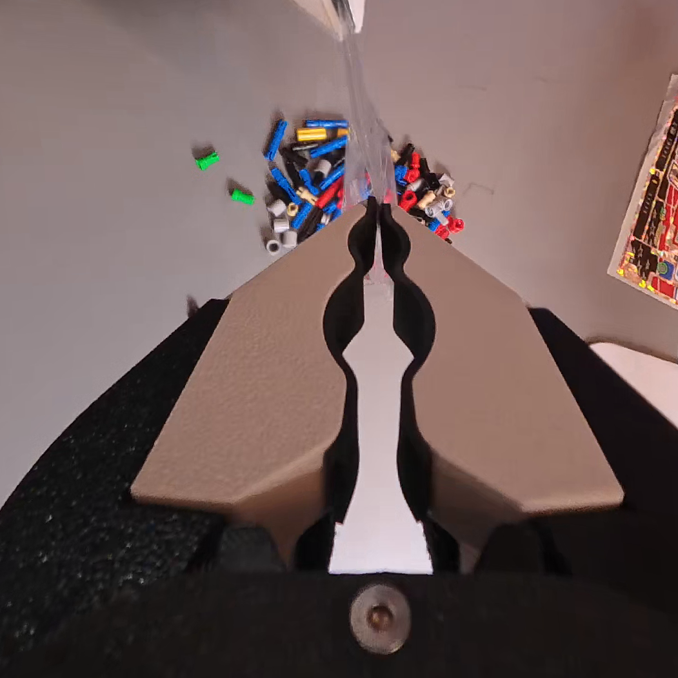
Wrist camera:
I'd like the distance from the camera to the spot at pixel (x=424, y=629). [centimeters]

It's about 5.4 centimeters away.

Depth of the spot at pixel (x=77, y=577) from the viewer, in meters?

The spot at pixel (x=77, y=577) sits about 0.064 meters away.

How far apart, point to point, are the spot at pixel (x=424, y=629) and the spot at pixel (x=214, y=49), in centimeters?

roughly 30.8 centimeters

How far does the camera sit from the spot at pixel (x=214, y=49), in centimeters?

That's 28.0 centimeters.

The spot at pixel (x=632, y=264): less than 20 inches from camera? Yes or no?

yes

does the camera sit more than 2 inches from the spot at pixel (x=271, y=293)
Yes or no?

yes

